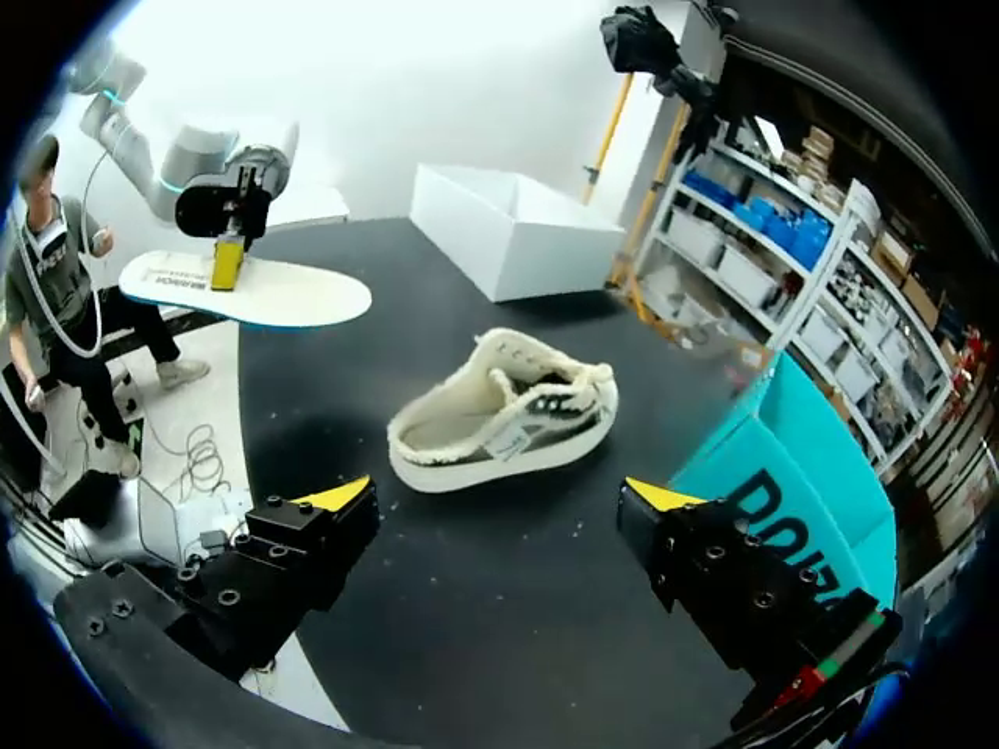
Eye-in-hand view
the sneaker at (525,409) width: 131 millimetres
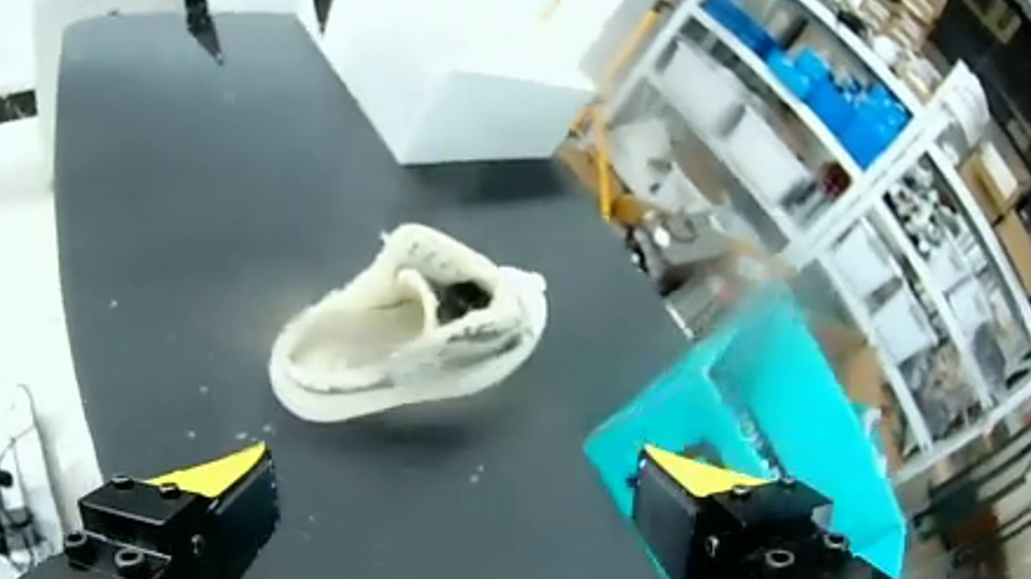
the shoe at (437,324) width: 132 millimetres
